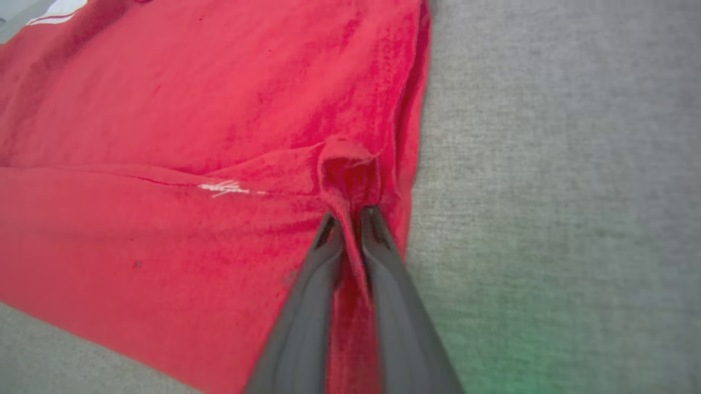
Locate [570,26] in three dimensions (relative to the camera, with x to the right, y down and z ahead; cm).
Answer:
(8.8, -6.6, 10.1)

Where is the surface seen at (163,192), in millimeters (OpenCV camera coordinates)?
(-83, -1, 119)

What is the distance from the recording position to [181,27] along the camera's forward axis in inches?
6.48

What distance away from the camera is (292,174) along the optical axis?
0.10 metres

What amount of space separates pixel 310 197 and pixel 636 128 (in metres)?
0.11

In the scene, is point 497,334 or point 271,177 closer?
point 497,334

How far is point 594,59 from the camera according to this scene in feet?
0.31

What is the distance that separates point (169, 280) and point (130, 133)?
0.294 ft

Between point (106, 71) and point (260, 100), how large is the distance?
0.14 m

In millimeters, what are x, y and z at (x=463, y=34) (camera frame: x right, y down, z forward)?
(48, -67, 111)

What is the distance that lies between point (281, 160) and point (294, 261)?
4.0 cm

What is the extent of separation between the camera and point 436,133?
0.10 metres

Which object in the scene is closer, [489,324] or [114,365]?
[489,324]

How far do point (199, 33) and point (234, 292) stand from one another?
0.497 feet

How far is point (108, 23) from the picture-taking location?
194mm

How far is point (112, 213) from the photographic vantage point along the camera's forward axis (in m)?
0.12

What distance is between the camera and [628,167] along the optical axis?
0.08 m

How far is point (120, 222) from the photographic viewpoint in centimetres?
12.2

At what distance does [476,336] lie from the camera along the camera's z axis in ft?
0.27

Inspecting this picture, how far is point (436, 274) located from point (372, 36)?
0.10 metres

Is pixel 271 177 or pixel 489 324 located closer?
pixel 489 324
